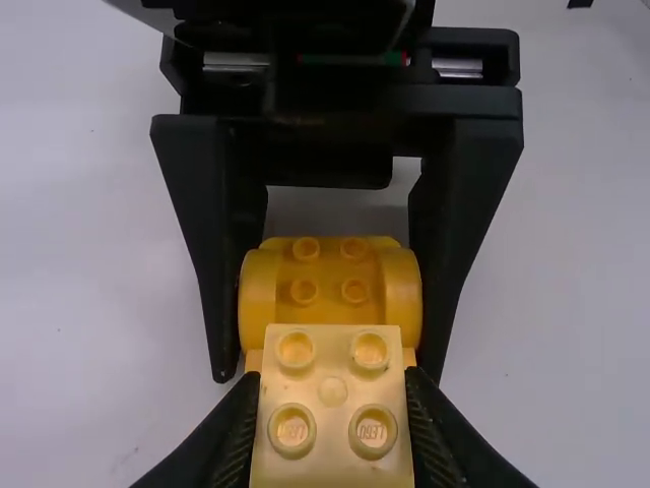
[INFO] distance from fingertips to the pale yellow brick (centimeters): 0.7
